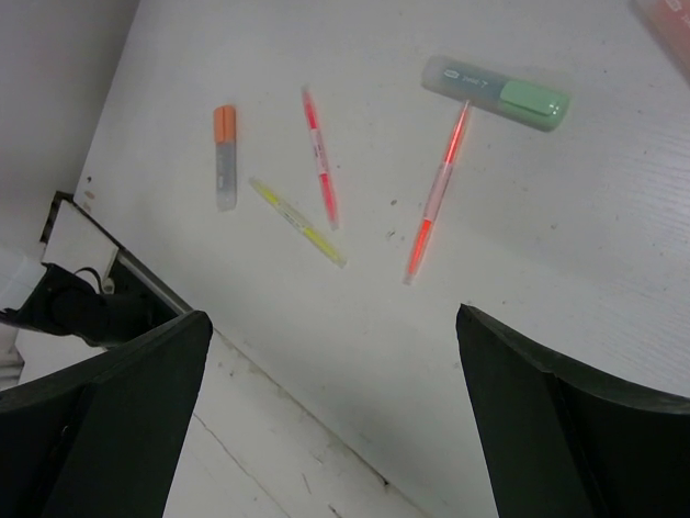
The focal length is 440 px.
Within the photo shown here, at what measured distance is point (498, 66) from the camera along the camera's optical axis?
1.100 ft

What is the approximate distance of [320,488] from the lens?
0.384 metres

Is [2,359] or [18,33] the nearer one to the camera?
[18,33]

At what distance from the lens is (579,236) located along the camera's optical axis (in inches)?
11.60

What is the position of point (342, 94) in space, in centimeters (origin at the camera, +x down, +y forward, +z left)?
(-15.6, 41.4, 0.2)

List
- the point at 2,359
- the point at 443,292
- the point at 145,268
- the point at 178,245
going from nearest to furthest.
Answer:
1. the point at 443,292
2. the point at 178,245
3. the point at 145,268
4. the point at 2,359

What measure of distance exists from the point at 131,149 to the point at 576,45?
1.808ft

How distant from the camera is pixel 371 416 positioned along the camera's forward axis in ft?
1.202

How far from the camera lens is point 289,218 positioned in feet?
1.416

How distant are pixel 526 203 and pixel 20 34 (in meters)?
0.676

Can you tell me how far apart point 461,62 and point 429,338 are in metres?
0.226

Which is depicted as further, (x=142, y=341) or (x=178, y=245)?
(x=178, y=245)

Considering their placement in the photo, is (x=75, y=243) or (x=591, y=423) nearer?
(x=591, y=423)

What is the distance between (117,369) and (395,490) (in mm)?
316

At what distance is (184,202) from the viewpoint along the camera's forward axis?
1.728 ft

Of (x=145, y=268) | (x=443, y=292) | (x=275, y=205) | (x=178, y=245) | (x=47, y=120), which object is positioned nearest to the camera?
(x=443, y=292)

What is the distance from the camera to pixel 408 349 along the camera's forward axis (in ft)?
1.162

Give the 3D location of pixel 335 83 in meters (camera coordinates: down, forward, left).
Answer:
(-0.170, 0.420, 0.010)

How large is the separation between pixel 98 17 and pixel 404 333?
2.110 ft

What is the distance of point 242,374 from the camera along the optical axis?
0.448 metres

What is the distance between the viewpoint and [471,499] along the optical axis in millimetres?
316

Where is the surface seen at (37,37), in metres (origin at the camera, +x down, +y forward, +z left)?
(-0.303, 0.593, 0.422)

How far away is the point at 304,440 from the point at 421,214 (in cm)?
23.1
